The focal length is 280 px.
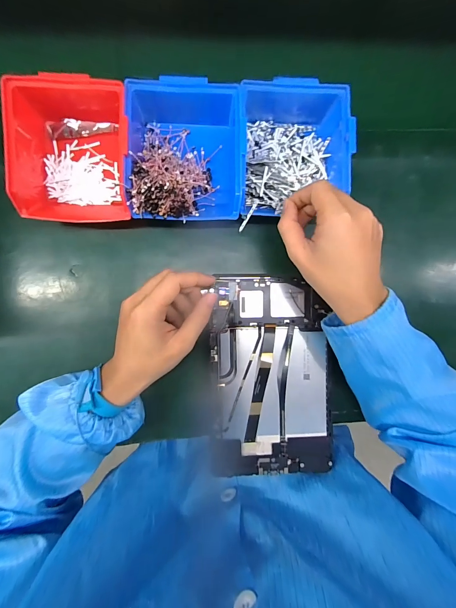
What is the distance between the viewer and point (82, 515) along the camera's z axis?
28.7 cm

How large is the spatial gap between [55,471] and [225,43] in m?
0.963

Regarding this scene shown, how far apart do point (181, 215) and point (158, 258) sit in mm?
71

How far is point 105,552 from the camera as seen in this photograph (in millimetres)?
265

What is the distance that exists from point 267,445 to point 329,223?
27.0 centimetres

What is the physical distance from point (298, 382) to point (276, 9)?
0.908 m

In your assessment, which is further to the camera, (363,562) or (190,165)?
(190,165)

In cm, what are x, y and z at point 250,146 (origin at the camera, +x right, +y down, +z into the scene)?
(2.8, -19.6, 35.0)

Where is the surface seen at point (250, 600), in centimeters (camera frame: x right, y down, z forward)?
(1.7, 23.0, 21.8)

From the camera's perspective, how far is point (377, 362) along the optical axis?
0.931 feet

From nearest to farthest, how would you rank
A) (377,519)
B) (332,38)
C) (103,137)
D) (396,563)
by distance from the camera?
(396,563)
(377,519)
(103,137)
(332,38)

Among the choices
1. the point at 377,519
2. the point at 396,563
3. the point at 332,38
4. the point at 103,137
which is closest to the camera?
the point at 396,563

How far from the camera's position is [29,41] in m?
0.550

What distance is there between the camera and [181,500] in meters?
0.360

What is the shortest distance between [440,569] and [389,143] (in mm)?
475

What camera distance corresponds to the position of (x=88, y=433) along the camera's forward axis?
280mm

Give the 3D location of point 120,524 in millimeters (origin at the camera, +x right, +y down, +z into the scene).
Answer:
(-112, 229, 292)

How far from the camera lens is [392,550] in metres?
0.258

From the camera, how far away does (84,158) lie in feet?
1.118

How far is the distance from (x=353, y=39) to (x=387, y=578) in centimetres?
104.2

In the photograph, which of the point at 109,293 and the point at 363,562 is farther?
the point at 109,293

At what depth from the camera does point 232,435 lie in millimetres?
342

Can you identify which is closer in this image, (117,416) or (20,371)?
(117,416)
